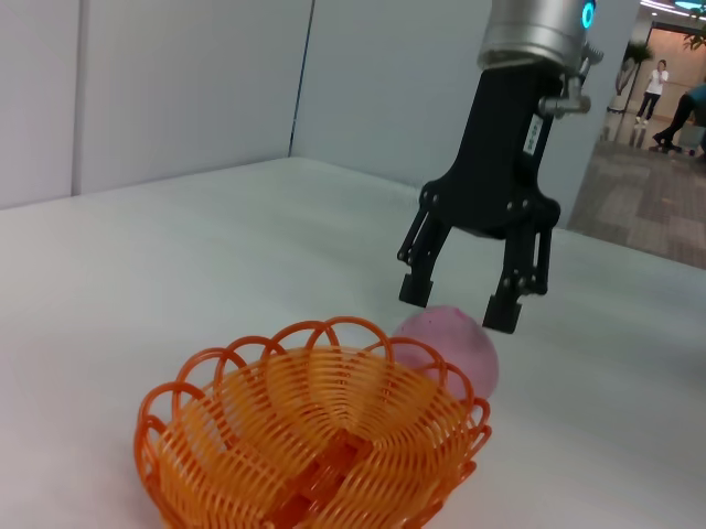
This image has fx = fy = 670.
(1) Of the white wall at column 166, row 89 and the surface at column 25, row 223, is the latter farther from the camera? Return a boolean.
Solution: False
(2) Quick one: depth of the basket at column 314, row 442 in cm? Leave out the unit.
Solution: 29.6
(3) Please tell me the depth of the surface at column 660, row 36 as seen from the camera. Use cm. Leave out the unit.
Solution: 352.4
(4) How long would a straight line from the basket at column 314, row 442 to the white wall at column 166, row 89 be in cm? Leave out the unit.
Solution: 45.3
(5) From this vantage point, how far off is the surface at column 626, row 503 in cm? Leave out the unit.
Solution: 33.3
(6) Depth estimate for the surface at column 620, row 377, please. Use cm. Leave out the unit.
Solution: 46.2
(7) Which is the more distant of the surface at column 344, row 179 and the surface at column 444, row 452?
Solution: surface at column 344, row 179
